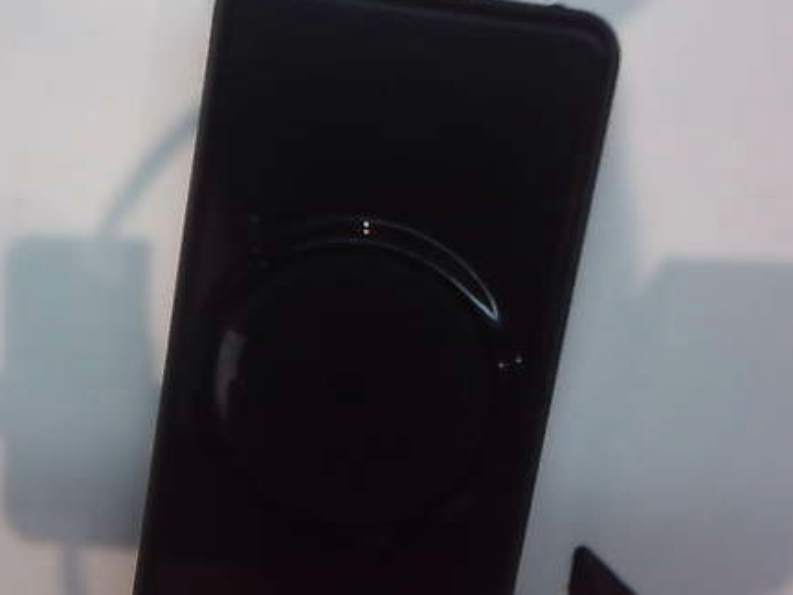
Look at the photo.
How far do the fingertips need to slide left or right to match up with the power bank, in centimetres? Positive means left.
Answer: -1.9
